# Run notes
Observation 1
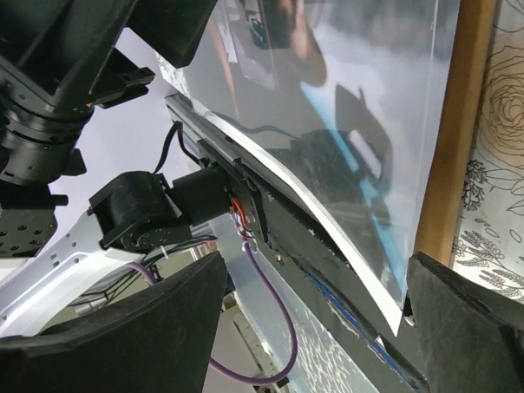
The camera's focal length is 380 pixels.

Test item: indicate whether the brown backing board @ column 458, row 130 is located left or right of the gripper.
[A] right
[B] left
[A]
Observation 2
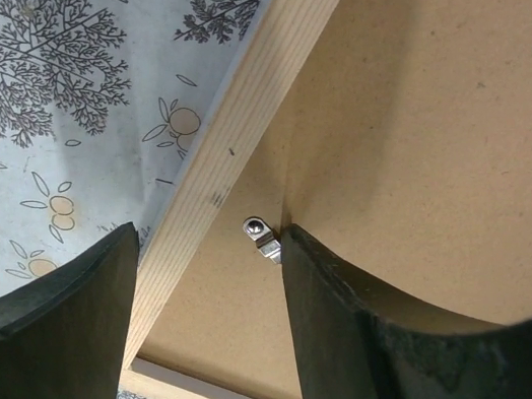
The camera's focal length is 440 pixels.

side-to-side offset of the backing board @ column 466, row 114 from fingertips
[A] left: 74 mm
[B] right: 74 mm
[B]
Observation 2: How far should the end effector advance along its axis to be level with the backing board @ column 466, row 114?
13 mm.
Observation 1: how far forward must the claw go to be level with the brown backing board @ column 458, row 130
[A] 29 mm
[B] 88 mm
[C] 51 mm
[A]
